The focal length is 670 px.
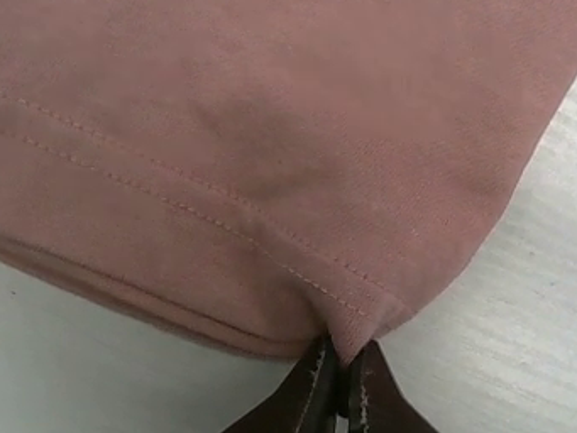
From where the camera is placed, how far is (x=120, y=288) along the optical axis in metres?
0.152

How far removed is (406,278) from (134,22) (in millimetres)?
77

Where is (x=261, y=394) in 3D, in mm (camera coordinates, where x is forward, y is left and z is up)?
(156, 6, -42)

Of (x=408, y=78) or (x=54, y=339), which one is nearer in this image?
(x=408, y=78)

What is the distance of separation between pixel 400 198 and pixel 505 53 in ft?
0.123

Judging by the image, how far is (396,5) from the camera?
0.139 m

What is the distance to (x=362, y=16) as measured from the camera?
0.140m

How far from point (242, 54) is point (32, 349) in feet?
0.276

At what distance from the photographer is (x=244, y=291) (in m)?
0.147

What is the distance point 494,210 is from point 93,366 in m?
0.099

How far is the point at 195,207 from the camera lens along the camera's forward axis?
5.74 inches

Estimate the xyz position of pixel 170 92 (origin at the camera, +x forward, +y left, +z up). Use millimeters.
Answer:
(144, 24, 25)

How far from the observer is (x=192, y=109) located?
0.471 ft

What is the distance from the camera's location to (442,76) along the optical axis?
13.9cm

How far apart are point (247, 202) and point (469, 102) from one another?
0.051 meters

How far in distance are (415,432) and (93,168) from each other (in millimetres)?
91

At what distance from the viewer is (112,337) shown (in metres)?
0.158

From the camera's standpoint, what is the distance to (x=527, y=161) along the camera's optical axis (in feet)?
0.460

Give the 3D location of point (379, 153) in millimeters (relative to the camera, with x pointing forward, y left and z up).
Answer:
(140, -19, 13)
